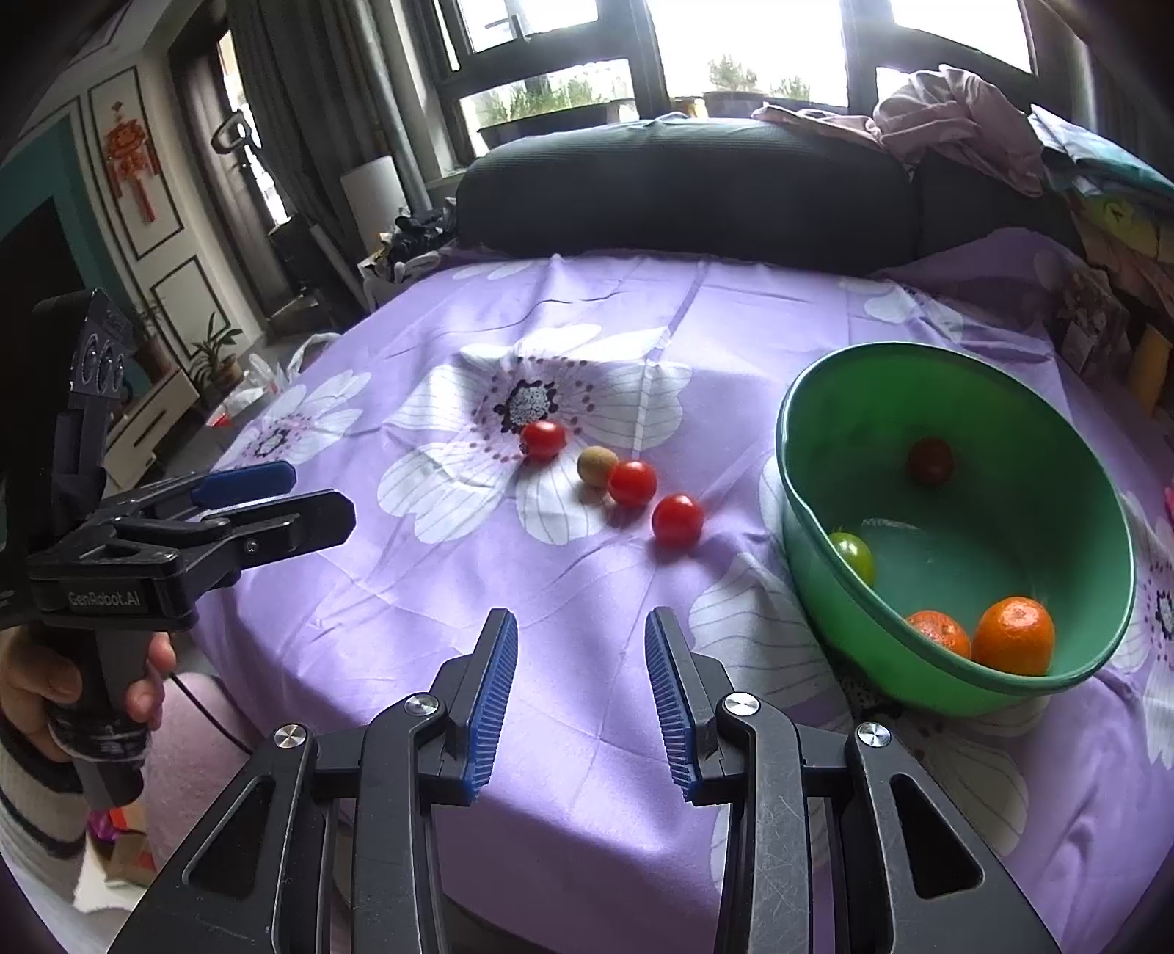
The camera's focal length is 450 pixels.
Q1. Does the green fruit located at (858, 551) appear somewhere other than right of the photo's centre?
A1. No

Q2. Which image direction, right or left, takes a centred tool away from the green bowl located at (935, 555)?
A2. Left

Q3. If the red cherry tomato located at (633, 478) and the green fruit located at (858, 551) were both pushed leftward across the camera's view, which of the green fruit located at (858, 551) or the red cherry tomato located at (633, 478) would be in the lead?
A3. The red cherry tomato

